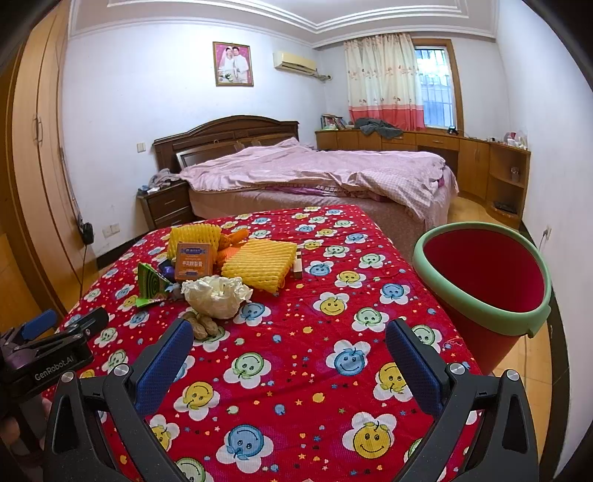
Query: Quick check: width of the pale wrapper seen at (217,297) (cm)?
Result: 4.5 cm
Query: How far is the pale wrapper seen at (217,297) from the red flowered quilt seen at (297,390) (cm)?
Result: 11.7 cm
